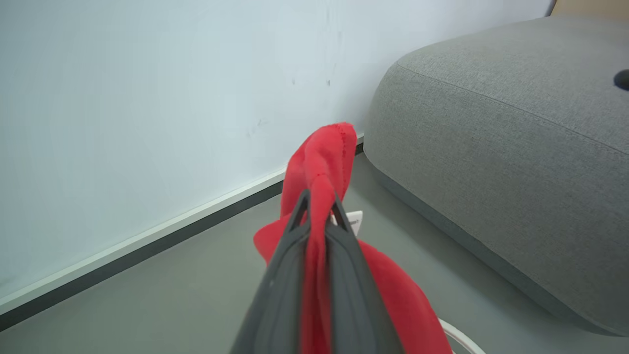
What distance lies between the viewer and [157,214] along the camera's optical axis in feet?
1.51

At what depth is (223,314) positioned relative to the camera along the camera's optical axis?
42.5 centimetres

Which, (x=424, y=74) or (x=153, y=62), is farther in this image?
(x=424, y=74)

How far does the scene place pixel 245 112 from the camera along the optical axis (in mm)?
458

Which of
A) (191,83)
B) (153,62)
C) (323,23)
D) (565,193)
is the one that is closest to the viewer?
(565,193)

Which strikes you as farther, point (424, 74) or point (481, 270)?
point (481, 270)

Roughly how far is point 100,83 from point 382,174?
520 millimetres

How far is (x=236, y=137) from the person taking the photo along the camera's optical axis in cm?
47.4

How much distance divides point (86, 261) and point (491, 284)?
30.64 inches

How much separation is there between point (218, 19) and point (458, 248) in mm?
626

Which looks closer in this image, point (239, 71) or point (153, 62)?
point (153, 62)

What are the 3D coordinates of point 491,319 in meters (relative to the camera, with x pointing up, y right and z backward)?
(-0.238, 0.319, -0.418)

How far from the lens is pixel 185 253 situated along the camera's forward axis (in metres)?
0.51

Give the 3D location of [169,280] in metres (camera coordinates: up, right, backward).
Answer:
(-0.184, -0.294, -0.465)

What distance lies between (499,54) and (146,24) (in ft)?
1.78

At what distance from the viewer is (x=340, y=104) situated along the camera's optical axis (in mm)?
592

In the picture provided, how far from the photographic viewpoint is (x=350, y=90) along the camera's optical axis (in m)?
0.58

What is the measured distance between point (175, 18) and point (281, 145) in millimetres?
297

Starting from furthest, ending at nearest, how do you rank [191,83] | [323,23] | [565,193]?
1. [323,23]
2. [191,83]
3. [565,193]

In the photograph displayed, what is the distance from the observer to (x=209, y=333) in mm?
404

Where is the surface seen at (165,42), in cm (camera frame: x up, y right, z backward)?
(21.1, -21.6, -32.6)

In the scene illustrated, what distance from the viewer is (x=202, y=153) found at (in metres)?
0.45

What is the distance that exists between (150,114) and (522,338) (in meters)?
0.73
